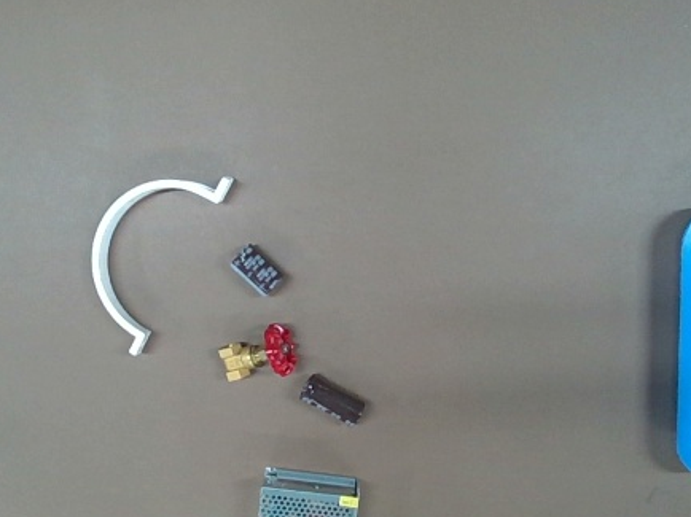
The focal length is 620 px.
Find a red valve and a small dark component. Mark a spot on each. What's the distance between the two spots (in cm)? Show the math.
Red valve: pixel (282, 350), depth ≈ 59.0 cm
Small dark component: pixel (324, 395), depth ≈ 61.6 cm
Offset across the image ≈ 6.0 cm
Depth offset = 61.6 − 59.0 = 2.6 cm
Total distance = √(offset across the image² + depth offset²) = √(6.0² + 2.6²) = 6.5 cm
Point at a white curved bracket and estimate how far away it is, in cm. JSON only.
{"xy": [101, 244], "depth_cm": 60.3}
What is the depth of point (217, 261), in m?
0.620
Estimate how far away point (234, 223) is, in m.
0.612
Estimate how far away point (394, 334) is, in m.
0.623
